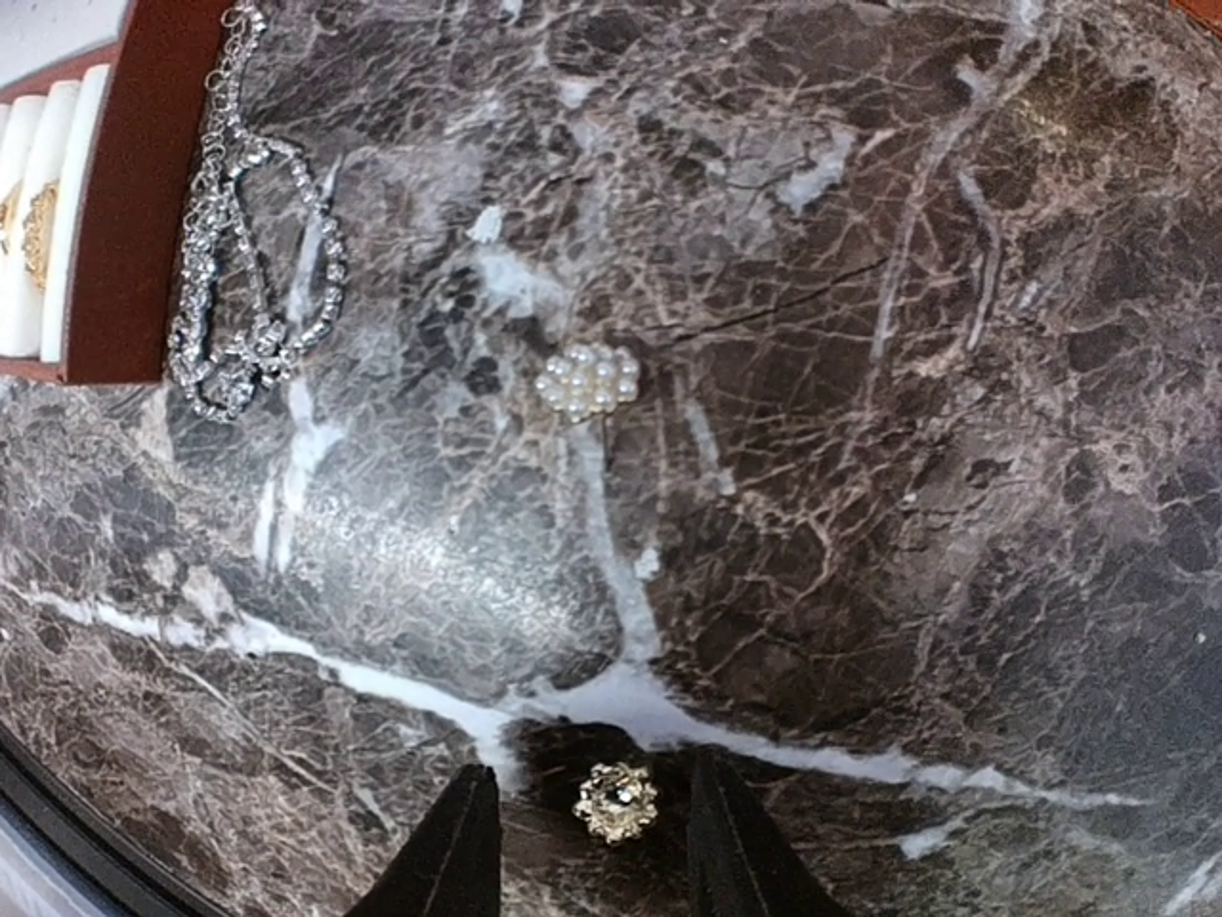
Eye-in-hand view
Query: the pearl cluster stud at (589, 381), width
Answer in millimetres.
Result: Probably around 13 mm.
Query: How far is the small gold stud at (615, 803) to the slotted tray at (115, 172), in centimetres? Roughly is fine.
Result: The distance is about 14 cm.
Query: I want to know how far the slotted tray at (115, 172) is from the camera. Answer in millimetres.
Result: It's roughly 86 mm from the lens.
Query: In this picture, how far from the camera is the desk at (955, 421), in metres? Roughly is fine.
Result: The desk at (955, 421) sits about 0.08 m away.
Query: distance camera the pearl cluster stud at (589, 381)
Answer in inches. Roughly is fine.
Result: Somewhere near 3 in.
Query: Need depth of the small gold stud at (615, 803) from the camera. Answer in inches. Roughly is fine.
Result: The small gold stud at (615, 803) sits about 4 in away.
